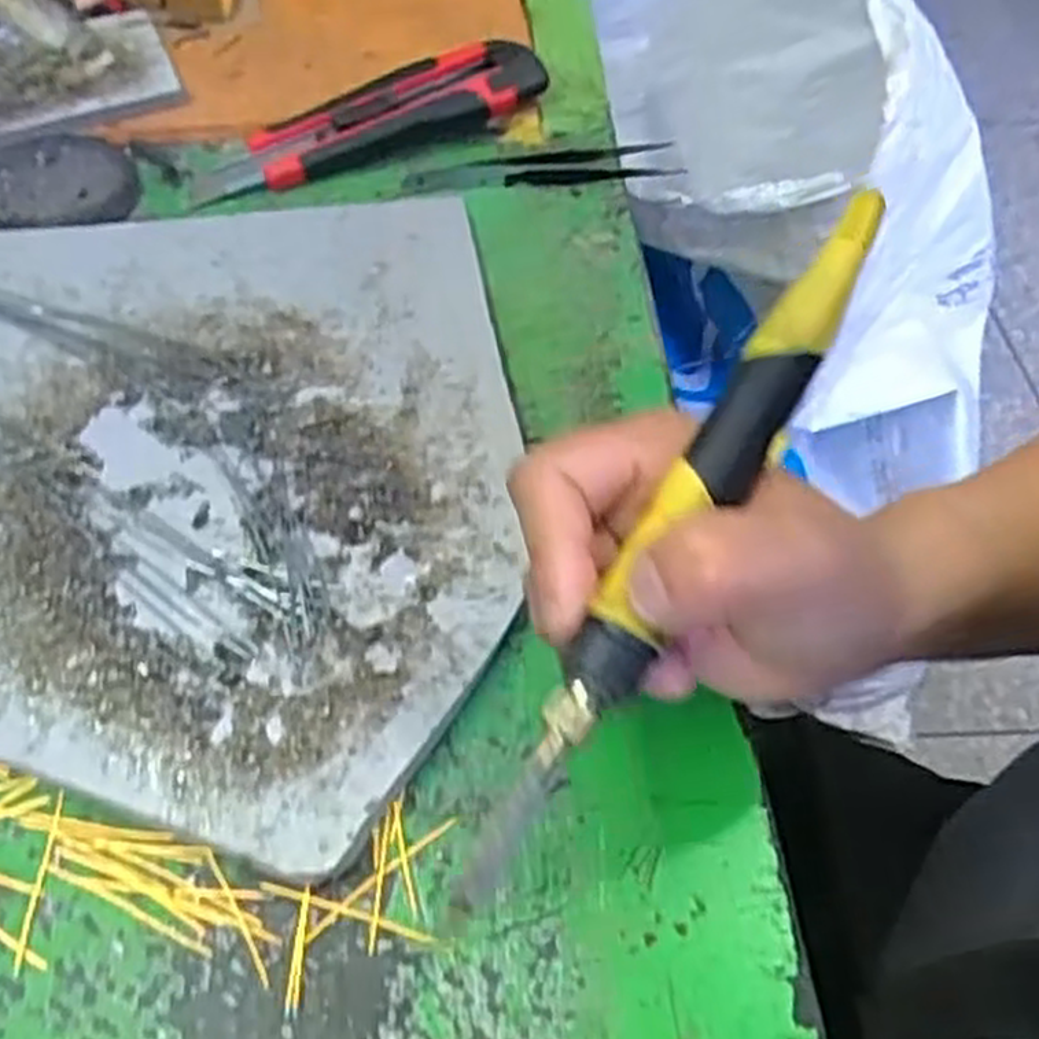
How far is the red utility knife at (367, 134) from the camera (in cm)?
47.6
